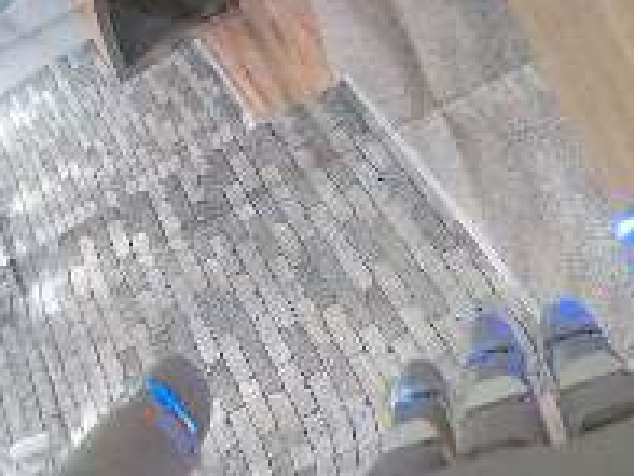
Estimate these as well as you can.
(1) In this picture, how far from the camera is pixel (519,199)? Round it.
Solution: about 55 cm
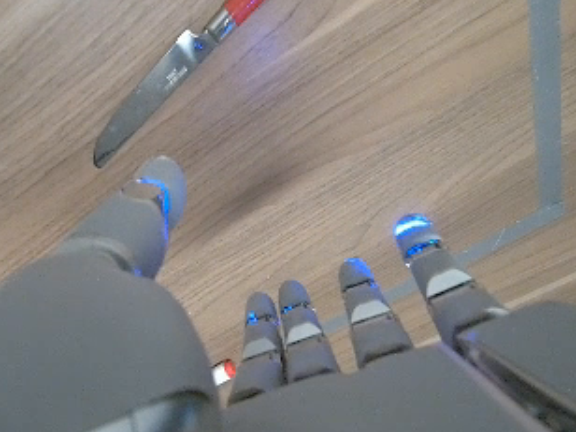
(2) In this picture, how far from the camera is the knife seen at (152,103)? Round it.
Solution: about 27 cm
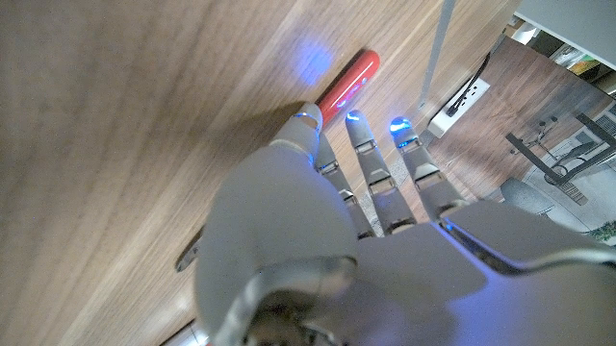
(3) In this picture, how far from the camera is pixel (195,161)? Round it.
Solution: about 9 cm
